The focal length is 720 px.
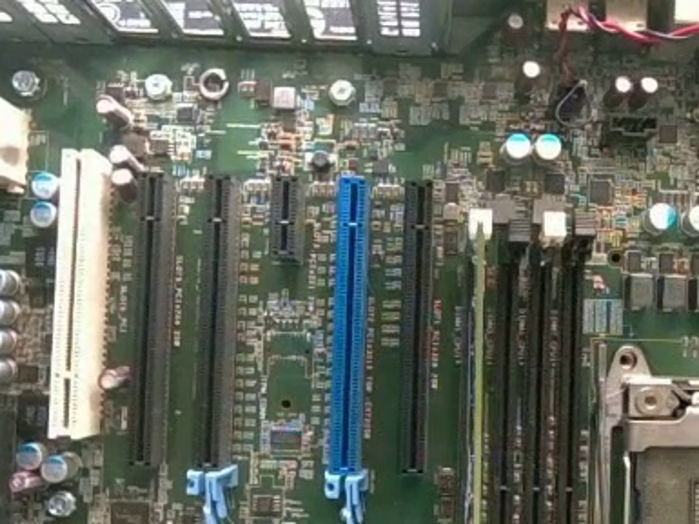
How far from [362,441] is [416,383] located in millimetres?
25

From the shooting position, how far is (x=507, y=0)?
229 mm

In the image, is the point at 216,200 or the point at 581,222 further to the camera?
the point at 216,200

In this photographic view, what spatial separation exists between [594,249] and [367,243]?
0.072 meters

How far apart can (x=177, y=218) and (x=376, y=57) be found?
82 millimetres

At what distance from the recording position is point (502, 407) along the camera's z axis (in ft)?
0.713

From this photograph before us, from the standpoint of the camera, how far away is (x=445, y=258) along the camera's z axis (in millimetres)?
227

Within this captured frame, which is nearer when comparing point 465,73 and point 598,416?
point 598,416

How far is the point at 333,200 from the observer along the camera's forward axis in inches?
9.20

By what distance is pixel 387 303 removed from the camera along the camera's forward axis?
22.7cm

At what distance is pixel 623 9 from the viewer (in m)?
0.216

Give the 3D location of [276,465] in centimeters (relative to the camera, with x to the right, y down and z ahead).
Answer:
(-2.3, 6.4, 22.5)

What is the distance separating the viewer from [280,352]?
22.9cm

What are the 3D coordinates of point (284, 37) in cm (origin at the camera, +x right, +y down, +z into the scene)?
(-2.0, -7.0, 23.5)

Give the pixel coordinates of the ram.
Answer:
(478, 410)

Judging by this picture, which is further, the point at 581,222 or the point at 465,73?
the point at 465,73

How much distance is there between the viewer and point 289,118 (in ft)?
0.782

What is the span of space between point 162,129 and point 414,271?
9.3 centimetres
